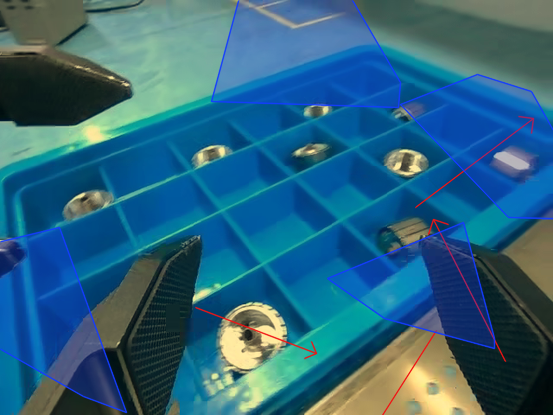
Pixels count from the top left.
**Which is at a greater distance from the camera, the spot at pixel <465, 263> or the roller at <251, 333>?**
The roller at <251, 333>.

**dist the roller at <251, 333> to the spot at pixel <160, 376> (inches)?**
4.5in.

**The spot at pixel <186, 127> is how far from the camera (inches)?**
11.1in.

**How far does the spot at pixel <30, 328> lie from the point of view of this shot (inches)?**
6.3in.

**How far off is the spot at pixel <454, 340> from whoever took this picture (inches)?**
3.4in.

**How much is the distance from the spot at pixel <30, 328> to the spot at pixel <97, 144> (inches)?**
5.5in.

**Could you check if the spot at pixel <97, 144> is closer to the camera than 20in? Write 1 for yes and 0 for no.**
1

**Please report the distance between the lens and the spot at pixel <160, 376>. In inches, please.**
2.8in.

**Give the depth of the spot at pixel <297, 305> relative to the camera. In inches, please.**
6.8in.

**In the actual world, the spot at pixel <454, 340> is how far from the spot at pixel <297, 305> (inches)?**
3.8in.

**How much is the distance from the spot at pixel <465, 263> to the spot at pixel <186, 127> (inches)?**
9.7in.

